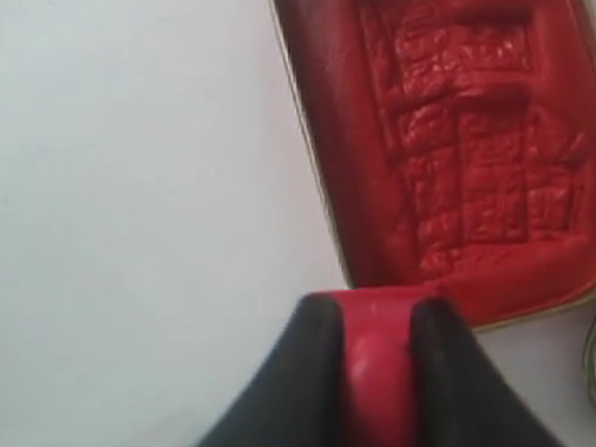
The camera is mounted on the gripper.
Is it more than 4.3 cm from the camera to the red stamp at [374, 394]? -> Yes.
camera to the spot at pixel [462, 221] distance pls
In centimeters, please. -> 21.5 cm.
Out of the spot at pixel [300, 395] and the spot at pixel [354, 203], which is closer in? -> The spot at pixel [300, 395].
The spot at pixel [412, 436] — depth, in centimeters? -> 9.9 cm.
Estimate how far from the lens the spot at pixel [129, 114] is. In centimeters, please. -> 24.5 cm.
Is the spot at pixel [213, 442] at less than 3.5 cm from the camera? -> No.
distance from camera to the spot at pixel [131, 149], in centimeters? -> 24.5 cm.
